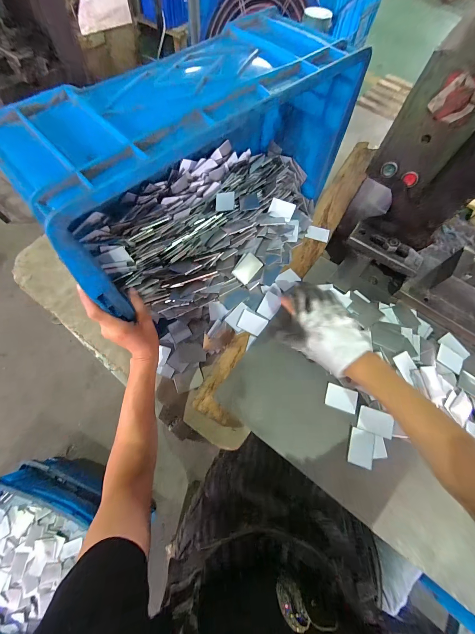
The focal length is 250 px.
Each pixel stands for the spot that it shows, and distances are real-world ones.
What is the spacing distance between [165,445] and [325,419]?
0.86 metres

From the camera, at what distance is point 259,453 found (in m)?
0.50

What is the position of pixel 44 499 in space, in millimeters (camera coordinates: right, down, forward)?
(-566, 532, 738)

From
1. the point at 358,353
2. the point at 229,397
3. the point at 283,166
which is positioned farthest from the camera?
the point at 283,166

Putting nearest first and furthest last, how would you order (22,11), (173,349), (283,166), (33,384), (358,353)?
(358,353), (173,349), (283,166), (22,11), (33,384)

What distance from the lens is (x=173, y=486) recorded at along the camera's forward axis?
995 millimetres

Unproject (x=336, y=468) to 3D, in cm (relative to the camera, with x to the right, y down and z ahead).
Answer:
(14.0, 21.4, 35.6)

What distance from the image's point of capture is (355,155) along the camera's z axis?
2.113ft

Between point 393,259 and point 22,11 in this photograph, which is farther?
point 22,11

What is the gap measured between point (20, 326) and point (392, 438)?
2.10 meters

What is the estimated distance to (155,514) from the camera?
3.064ft

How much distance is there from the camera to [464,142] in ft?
1.38

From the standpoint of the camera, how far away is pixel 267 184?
523mm

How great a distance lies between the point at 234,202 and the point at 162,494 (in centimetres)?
107.3

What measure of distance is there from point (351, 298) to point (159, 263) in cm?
35.1

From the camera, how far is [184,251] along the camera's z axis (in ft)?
1.47

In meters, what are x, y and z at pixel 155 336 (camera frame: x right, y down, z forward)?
(-0.125, 0.029, 0.382)

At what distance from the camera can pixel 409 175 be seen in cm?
50.2

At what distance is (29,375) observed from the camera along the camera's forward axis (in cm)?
136.6

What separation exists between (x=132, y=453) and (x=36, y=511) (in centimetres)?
69.0

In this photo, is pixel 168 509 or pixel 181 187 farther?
pixel 168 509

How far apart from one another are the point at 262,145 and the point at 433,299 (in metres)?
0.46
